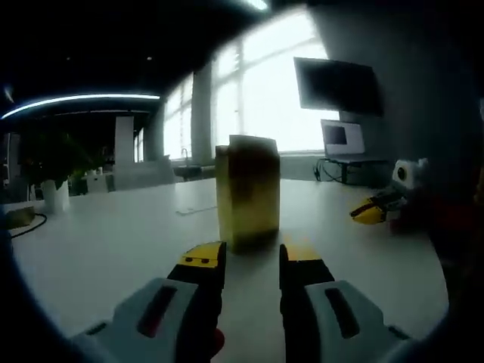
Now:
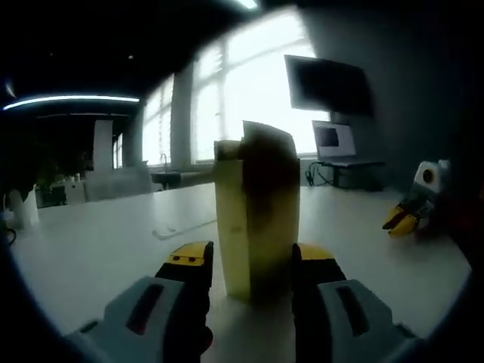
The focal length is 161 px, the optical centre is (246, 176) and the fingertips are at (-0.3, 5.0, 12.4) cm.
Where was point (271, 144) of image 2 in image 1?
[252, 150]
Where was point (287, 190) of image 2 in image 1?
[270, 189]
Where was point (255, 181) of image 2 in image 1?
[240, 182]
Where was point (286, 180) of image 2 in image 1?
[269, 180]
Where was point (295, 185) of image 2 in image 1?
[276, 184]
